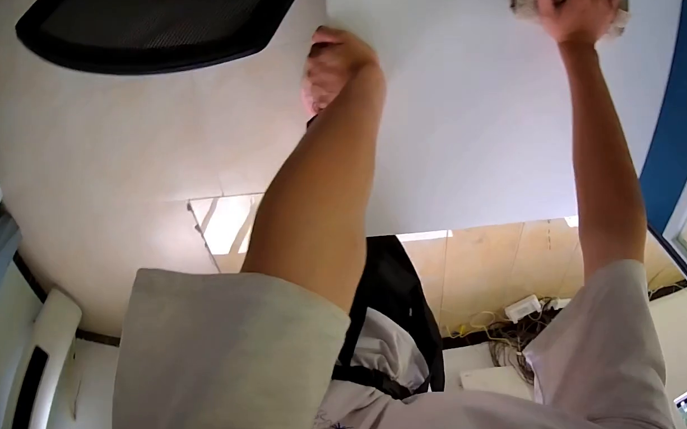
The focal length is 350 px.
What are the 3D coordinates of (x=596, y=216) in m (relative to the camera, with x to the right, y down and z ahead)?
(0.257, 0.005, 0.285)

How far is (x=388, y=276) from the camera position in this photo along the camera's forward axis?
704 mm

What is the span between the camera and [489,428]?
20.4 cm

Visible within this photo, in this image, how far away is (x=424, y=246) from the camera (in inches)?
67.97

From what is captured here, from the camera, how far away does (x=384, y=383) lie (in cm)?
47.7

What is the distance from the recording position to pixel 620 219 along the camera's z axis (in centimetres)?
26.6

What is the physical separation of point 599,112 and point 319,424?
0.443 meters

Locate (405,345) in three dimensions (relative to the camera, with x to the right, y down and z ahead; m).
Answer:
(0.098, 0.227, 0.558)

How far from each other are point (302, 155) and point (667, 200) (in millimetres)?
660

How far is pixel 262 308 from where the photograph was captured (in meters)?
0.170

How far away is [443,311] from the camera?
6.785 ft

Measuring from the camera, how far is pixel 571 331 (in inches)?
10.42

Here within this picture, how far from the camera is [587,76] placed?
0.323 m

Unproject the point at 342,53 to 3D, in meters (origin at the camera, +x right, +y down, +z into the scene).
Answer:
(-0.009, -0.199, 0.400)
